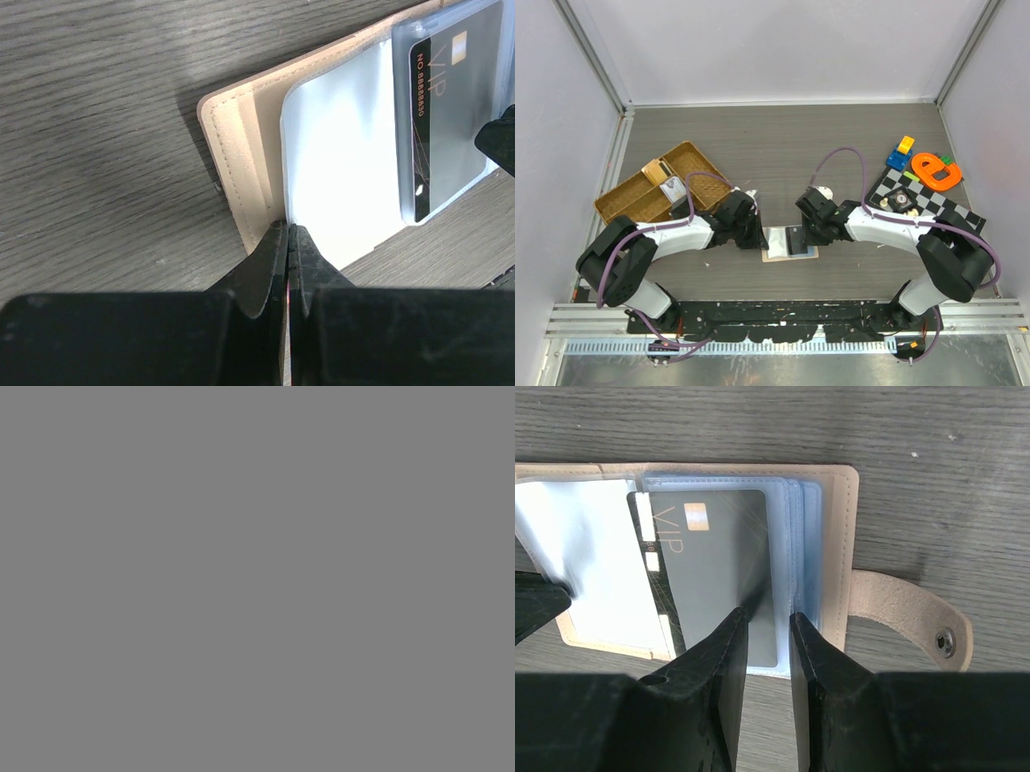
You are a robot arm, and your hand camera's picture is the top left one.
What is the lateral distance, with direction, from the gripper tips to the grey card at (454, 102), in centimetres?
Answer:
My estimate is 7.2 cm to the right.
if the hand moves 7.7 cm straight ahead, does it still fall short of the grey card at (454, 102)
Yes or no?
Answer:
no
